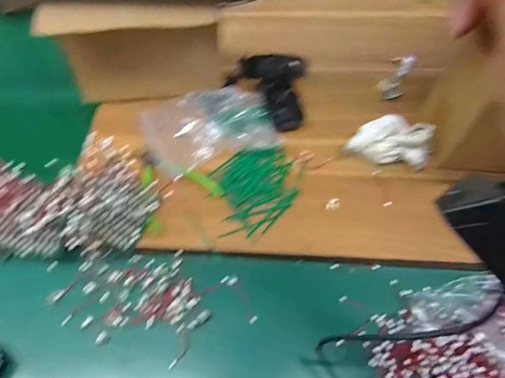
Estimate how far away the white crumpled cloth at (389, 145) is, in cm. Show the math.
Opposite edges: (348, 139), (426, 162)
True span ≈ 11.3 cm
Span in the image = √((426 - 348)² + (162 - 139)²) = 81 px
Focal length ≈ 360 px
Distance = focal length · true span / span in the image = 360 · 11.3 / 81 = 50.2 cm
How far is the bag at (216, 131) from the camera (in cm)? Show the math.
Opposite edges: (146, 150), (266, 112)
True span ≈ 18.7 cm
Span in the image = √((266 - 146)² + (150 - 112)²) = 126 px
Distance = focal length · true span / span in the image = 360 · 18.7 / 126 = 53.4 cm
